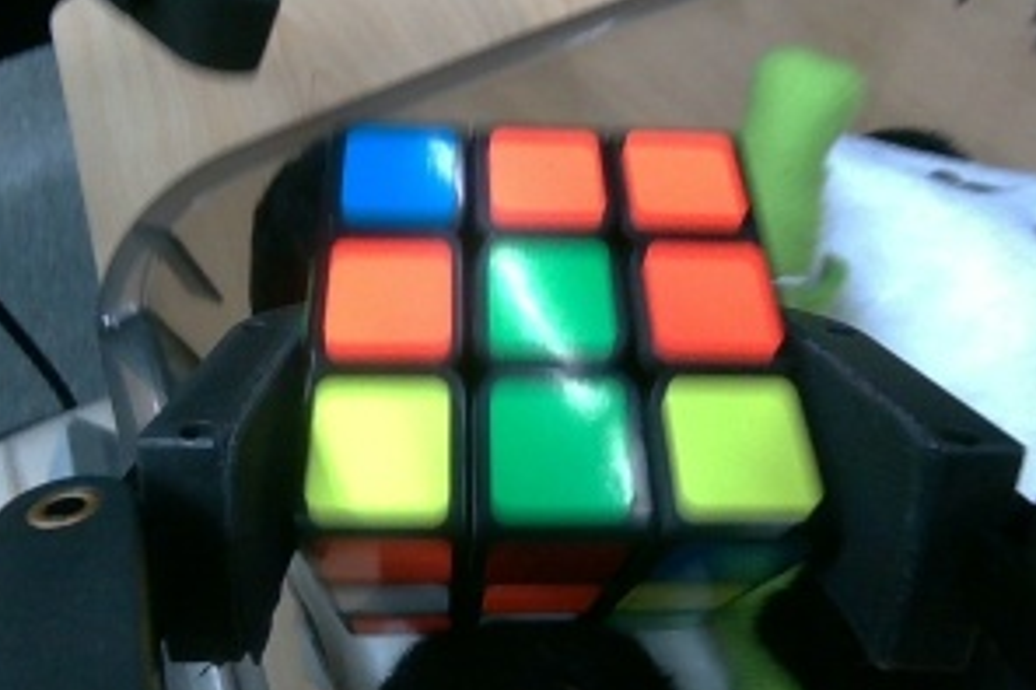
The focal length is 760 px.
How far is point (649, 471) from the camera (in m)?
0.076
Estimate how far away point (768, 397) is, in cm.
8.0
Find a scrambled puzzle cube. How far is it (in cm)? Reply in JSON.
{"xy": [561, 467], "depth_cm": 7.5}
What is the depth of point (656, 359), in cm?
8.3
